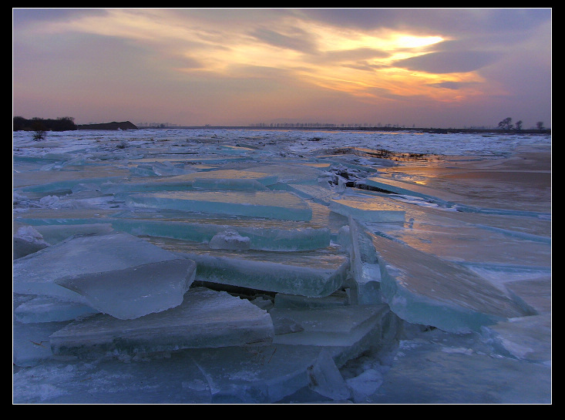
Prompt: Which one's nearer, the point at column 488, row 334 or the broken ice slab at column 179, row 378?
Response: The broken ice slab at column 179, row 378.

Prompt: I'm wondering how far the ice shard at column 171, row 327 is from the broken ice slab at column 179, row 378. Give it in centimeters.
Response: About 21.0 cm.

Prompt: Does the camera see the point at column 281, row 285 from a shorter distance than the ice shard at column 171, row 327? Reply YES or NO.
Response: NO.

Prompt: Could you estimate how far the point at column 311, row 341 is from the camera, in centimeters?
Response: About 225.7 cm.

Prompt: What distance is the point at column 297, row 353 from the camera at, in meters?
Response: About 2.187 m.

